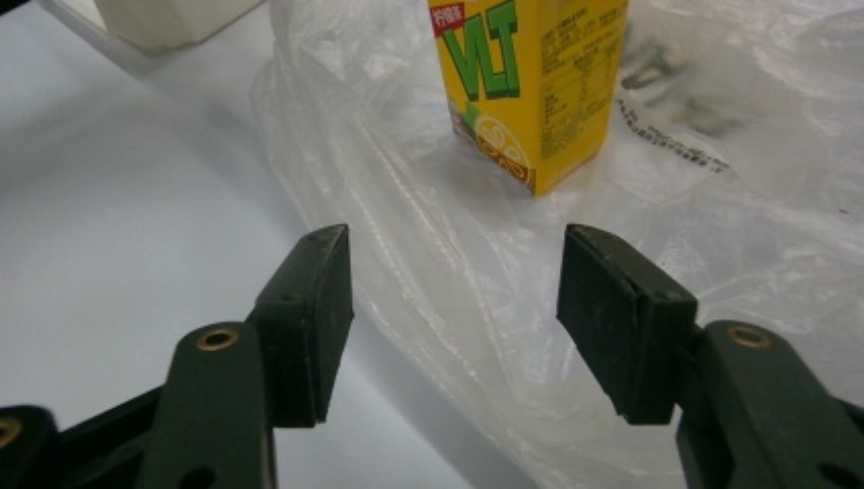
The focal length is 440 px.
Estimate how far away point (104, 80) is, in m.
0.342
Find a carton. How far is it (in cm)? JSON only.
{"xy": [530, 84], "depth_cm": 15.0}
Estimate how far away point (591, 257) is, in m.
0.087
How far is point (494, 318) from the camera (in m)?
0.164
